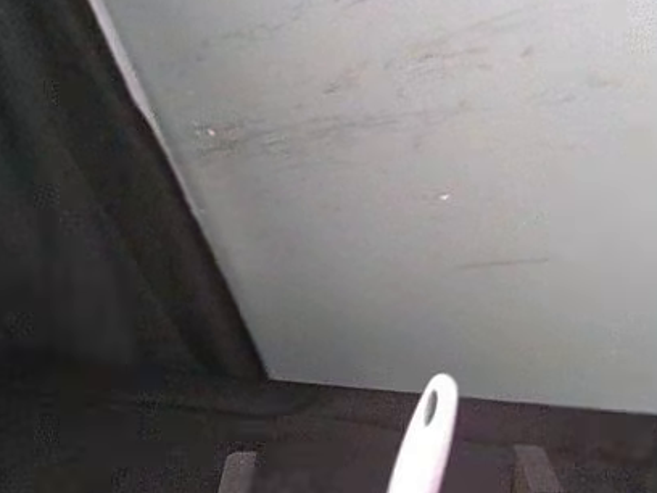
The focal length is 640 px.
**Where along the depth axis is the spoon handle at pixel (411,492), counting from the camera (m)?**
The range from the camera to the spoon handle at pixel (411,492) is 0.175 m.

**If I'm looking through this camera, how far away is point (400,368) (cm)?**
Point (400,368) is at a depth of 91.0 cm.

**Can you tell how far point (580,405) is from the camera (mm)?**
From the lens, point (580,405) is about 775 mm away.

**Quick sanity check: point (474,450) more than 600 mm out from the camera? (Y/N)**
N.

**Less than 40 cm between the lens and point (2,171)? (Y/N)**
N.

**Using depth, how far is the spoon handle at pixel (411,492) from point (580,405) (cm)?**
Measured in 3D, the distance from the spoon handle at pixel (411,492) to point (580,405) is 67.7 cm.

